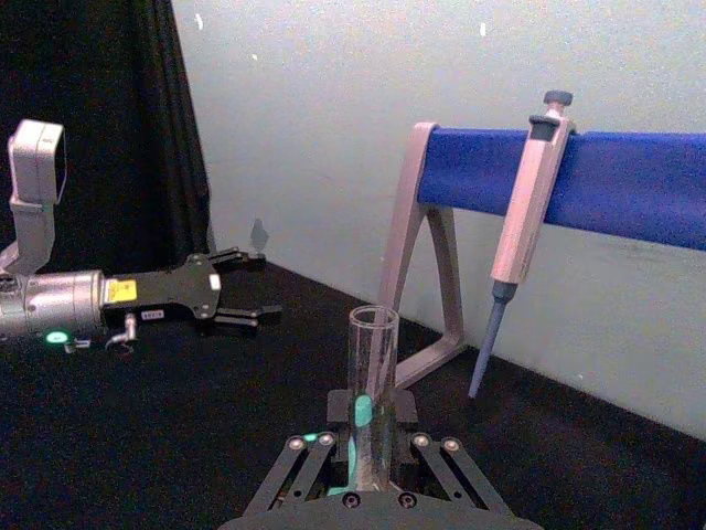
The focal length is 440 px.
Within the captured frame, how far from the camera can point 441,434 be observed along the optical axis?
0.40 metres

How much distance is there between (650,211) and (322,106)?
486 mm

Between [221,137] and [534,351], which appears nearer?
[534,351]

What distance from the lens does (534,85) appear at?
422mm

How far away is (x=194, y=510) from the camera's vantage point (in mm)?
326

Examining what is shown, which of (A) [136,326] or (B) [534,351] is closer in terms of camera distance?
(A) [136,326]

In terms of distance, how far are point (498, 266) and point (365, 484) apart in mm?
211

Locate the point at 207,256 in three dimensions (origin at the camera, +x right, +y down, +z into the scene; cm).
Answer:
(-14.2, -0.9, 43.3)

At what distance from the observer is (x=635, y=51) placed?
357mm

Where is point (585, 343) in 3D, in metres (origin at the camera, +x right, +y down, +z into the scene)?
(0.244, 0.082, 0.448)

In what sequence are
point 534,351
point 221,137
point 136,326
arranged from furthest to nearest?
1. point 221,137
2. point 534,351
3. point 136,326

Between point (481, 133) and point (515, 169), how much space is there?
4.8 centimetres

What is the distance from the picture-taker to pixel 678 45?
0.34 m

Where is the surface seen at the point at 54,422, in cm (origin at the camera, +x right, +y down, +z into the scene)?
(-29.3, 15.6, 42.7)

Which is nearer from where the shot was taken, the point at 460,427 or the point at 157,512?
the point at 157,512

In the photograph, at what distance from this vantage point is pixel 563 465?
362 millimetres

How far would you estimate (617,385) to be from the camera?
436 millimetres

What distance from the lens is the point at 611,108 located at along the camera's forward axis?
380mm

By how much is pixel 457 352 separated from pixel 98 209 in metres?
0.79

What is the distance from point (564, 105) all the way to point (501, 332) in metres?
0.29

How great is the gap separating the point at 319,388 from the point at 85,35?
823 millimetres

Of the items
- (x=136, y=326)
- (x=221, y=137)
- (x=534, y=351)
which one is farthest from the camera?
(x=221, y=137)

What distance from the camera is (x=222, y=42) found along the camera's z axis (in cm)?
79.3
